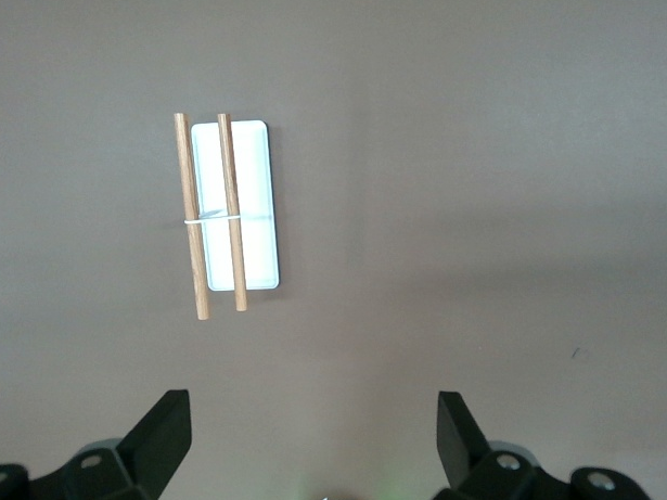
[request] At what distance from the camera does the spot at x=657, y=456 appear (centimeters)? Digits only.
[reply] 65.3
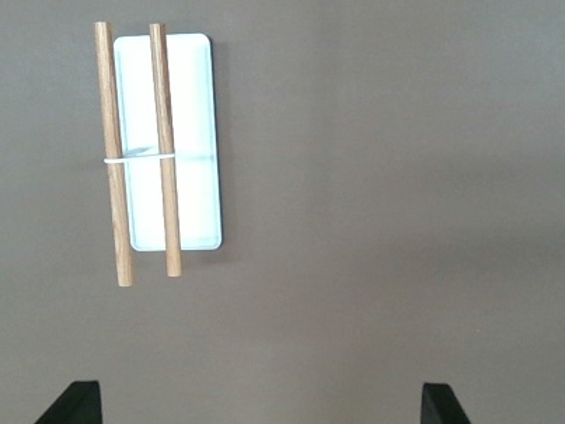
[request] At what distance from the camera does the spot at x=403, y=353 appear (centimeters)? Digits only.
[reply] 65.2
